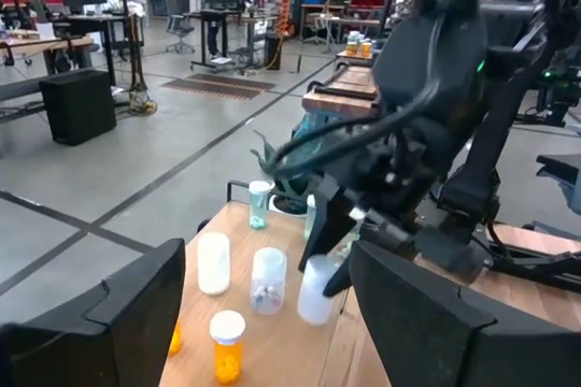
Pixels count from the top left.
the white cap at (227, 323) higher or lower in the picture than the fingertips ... lower
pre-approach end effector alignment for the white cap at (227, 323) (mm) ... left: 22 and down: 124
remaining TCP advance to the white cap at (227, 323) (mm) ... 118
